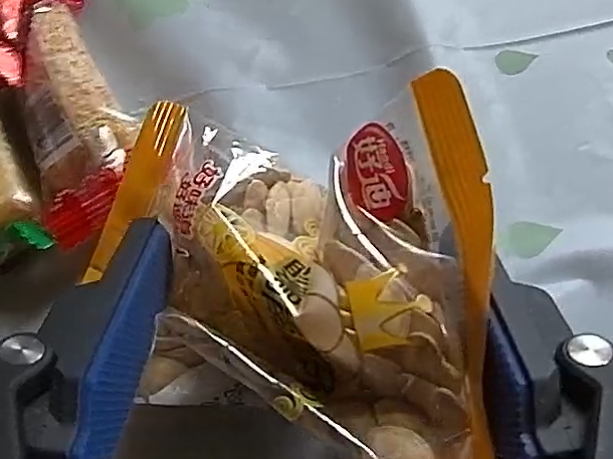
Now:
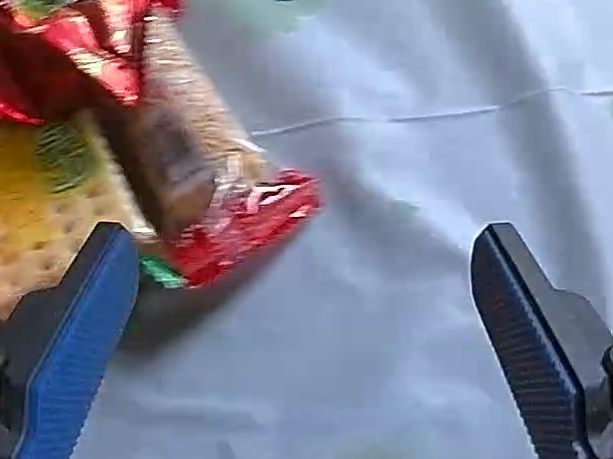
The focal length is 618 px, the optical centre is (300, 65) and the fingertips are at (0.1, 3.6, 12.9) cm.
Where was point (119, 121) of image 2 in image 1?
[12, 103]
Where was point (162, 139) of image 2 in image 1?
[41, 114]
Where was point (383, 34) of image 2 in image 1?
[269, 8]
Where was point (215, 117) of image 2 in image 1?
[90, 92]
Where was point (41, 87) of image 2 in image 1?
out of view
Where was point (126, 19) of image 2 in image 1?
[16, 9]
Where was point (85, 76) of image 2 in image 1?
out of view
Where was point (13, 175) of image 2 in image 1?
out of view
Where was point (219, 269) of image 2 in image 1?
[89, 230]
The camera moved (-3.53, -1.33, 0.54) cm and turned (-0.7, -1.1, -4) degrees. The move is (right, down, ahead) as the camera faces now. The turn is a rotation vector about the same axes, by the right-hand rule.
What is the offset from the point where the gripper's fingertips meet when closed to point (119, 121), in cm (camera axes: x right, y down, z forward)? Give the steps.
In image 1: (12, 103)
Lens distortion: too large to triangulate
Depth ≈ 18.1 cm
Right of the camera ≈ -5.5 cm
Down from the camera ≈ 1.7 cm
From the fingertips = (right, down, depth) - fingertips = (-5.5, 1.7, 18.1) - (0.1, 3.6, 12.9) = (-5.6, -1.9, 5.2) cm
Would the fingertips close on that exact spot? no
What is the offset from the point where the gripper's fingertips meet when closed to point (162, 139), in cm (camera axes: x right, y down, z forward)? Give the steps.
In image 1: (41, 114)
Lens distortion: too large to triangulate
Depth ≈ 16.7 cm
Right of the camera = (x - centre x) × depth / focal length = (162 - 300) × 16.7 / 618 = -3.7 cm
Down from the camera = (y - centre y) × depth / focal length = (139 - 65) × 16.7 / 618 = 2.0 cm
From the fingertips = (right, down, depth) - fingertips = (-3.7, 2.0, 16.7) - (0.1, 3.6, 12.9) = (-3.8, -1.6, 3.8) cm
Would the fingertips close on that exact spot? no
